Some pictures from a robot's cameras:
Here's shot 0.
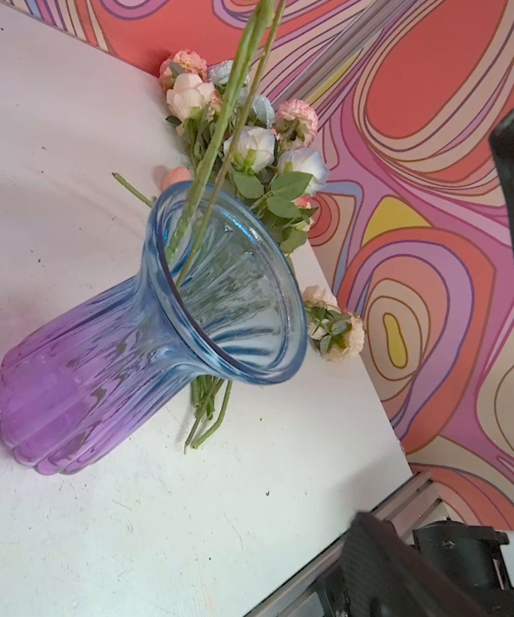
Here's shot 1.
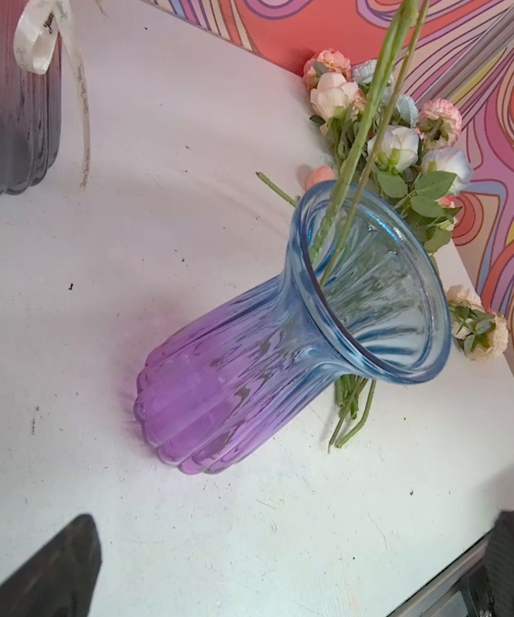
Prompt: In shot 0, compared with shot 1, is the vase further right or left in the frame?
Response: left

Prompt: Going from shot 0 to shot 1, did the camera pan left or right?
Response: left

